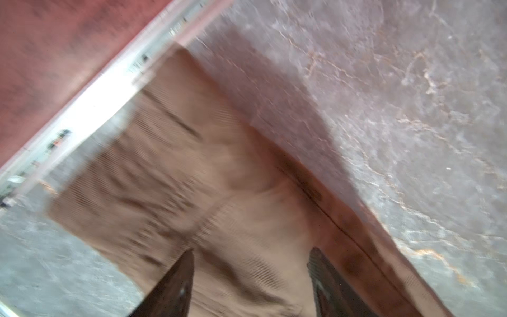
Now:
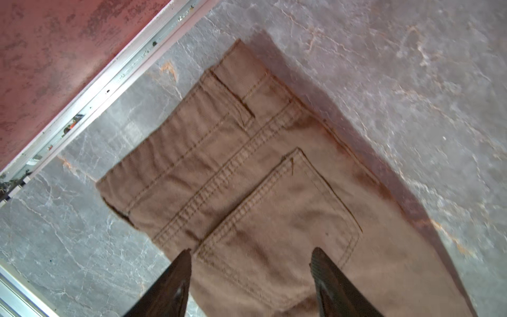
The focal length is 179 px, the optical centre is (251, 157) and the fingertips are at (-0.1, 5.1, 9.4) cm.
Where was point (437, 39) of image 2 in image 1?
[446, 67]
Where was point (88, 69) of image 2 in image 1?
[71, 85]
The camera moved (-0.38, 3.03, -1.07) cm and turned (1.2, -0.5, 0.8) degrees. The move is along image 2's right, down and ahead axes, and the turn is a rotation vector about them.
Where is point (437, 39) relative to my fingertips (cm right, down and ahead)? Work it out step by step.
In image 1: (446, 67)
Lens distortion: small, but non-square pixels can throw off triangulation
Depth by eye ≈ 16.9 cm
Right of the camera ≈ 17.7 cm
Down from the camera ≈ -10.4 cm
Offset = (right, down, depth) - fingertips = (17.7, -10.4, 16.9) - (-0.1, 5.1, 9.4) = (17.8, -15.5, 7.5) cm
Is that point where the fingertips would close? no
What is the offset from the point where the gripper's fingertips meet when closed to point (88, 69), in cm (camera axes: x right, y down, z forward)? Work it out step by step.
In image 1: (71, 85)
Lens distortion: small
Without the rotation = (71, 85) rotated by (-1.2, 0.5, -0.8) degrees = (75, 92)
Disparity in y = 92 - 69 = 23 px
Pixels from centre = 92 - 157 = -65 px
Depth = (focal length · move down - pixels from centre · move ahead) / disparity = (179 · 3.03 - (-65) · (-1.07)) / 23 = (542.37 - 69.55) / 23 = 472.82 / 23 = 20.6 cm
Right of the camera ≈ -19.0 cm
Down from the camera ≈ -9.5 cm
Offset = (right, down, depth) - fingertips = (-19.0, -9.5, 20.6) - (-0.1, 5.1, 9.4) = (-18.9, -14.6, 11.2) cm
Is that point where the fingertips would close? no
